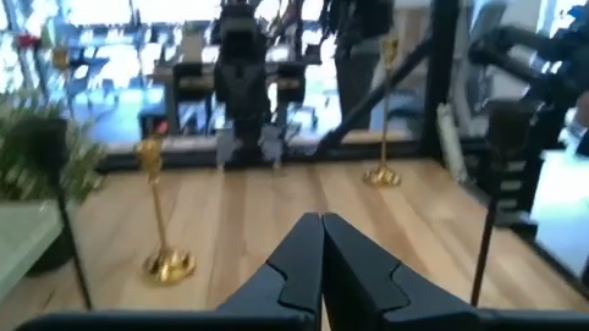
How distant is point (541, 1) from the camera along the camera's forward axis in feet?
10.240

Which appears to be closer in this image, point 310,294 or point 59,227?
point 310,294

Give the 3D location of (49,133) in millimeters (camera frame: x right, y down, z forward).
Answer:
(-149, -19, 235)

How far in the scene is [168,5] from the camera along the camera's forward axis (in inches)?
127.00

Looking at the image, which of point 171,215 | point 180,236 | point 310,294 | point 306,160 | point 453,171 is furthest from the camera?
point 306,160

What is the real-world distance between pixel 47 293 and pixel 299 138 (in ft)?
1.799

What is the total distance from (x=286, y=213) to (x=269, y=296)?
0.569m

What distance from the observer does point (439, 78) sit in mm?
766

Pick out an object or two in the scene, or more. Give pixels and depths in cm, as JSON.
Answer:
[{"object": "point", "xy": [319, 261], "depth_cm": 7.6}]

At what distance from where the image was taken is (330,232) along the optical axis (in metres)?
0.092

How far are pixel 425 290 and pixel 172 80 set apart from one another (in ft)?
1.822

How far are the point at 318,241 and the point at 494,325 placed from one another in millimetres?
53

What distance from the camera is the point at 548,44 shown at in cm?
78.3

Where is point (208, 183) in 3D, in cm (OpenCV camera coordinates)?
(-16.1, 3.4, 73.5)

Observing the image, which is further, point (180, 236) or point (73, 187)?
point (180, 236)

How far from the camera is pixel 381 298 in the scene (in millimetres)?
62

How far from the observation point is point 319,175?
0.763 metres

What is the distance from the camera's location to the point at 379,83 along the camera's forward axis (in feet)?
2.499
